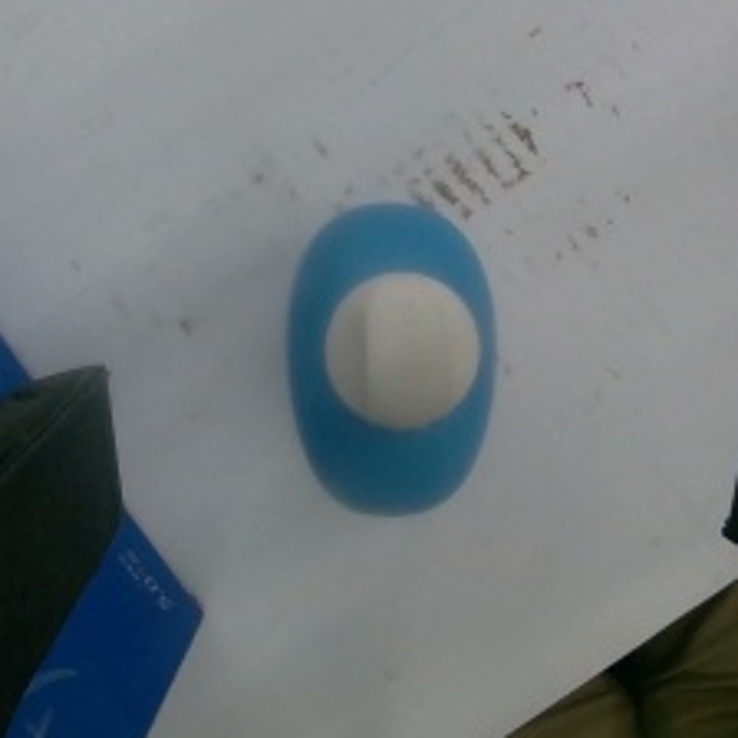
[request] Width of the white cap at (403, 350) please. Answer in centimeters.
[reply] Something like 3.2 centimeters.
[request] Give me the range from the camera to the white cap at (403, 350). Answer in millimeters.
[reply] It's about 145 millimeters away.
